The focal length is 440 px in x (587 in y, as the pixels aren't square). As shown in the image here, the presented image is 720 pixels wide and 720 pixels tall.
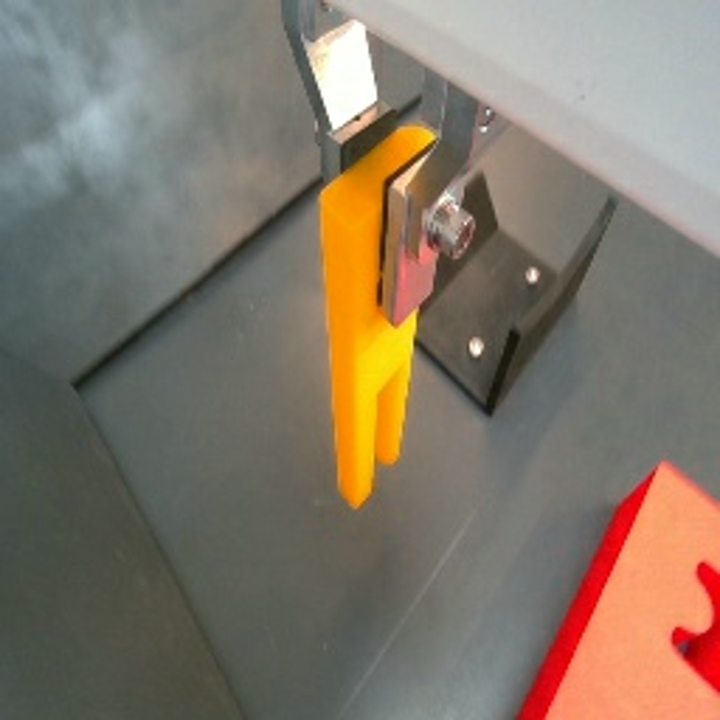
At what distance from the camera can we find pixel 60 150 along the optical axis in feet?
1.024

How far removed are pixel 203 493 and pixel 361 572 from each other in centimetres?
11.1

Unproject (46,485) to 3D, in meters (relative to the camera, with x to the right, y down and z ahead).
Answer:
(-0.175, 0.053, 0.250)

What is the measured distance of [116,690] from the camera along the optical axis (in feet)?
0.660

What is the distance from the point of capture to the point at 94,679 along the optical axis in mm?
198

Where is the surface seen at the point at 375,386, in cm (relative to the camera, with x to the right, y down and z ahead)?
(1.0, 0.7, 18.1)

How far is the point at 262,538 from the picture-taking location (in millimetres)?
278

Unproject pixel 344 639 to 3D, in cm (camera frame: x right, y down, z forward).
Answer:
(-0.4, 12.0, 25.2)

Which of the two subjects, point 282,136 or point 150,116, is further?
point 282,136

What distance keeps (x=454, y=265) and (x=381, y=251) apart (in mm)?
238

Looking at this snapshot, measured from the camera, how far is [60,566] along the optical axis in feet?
0.733

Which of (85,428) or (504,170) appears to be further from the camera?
(504,170)

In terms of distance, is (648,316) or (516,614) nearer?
(516,614)

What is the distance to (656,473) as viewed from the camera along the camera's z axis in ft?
0.783

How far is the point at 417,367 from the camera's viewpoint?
33.1 cm

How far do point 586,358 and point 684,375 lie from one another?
0.231 feet

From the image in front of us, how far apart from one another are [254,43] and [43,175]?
18.5cm

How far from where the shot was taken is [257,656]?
249mm

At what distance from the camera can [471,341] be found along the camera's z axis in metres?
0.324

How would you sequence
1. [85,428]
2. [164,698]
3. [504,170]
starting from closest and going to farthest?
[164,698]
[85,428]
[504,170]

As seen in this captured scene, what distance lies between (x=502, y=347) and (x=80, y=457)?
29.4 centimetres

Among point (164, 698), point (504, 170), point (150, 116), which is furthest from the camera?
point (504, 170)

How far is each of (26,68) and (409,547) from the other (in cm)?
35.5
